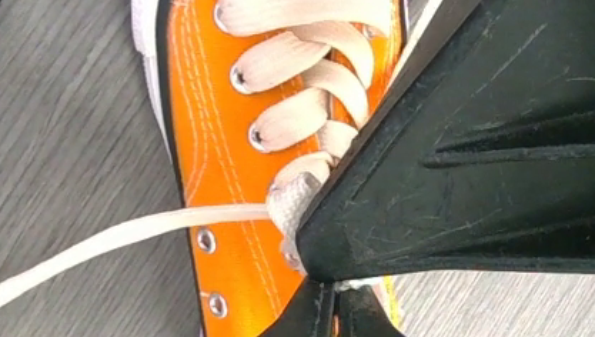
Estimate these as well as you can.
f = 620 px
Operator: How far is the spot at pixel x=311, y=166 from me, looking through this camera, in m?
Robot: 0.168 m.
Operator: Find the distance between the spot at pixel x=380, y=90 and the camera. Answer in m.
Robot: 0.189 m.
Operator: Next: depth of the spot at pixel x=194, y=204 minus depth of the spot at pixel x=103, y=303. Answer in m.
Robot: -0.029 m.
